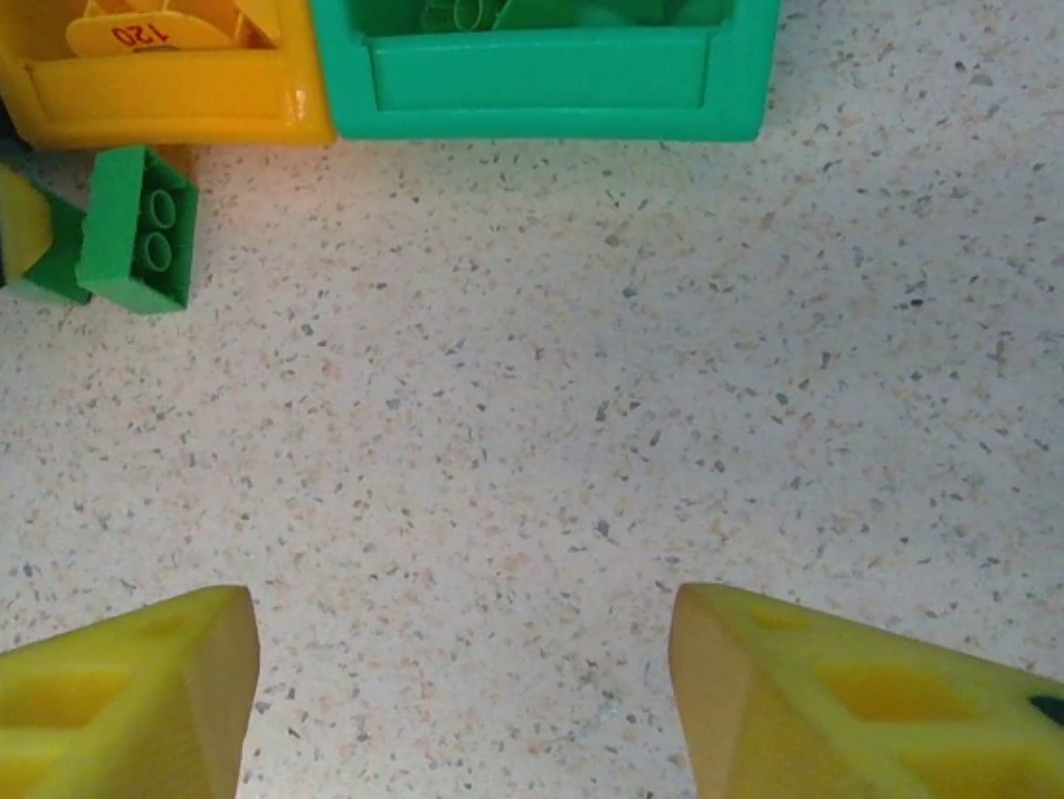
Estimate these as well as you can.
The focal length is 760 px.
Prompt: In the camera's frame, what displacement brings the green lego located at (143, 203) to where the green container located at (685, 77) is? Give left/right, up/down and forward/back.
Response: 6 inches right, 1 inch up, 2 inches back.

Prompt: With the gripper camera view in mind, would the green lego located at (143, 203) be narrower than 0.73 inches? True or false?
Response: False.

